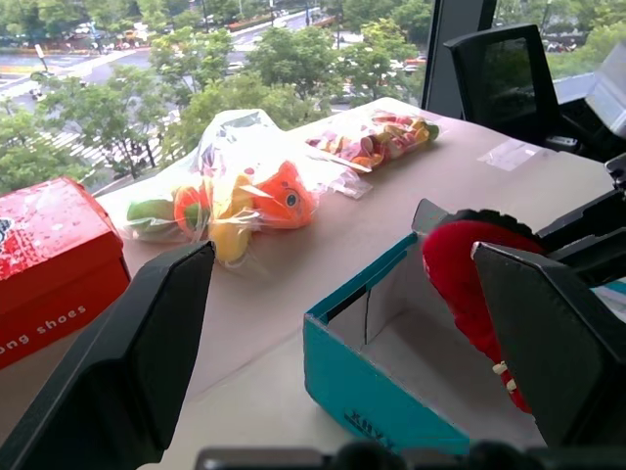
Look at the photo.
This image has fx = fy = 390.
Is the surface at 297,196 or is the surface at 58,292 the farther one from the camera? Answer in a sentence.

I think the surface at 297,196.

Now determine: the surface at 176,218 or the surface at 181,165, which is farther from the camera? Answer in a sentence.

I think the surface at 181,165.

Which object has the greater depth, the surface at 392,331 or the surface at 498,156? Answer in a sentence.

The surface at 498,156 lies farther out.

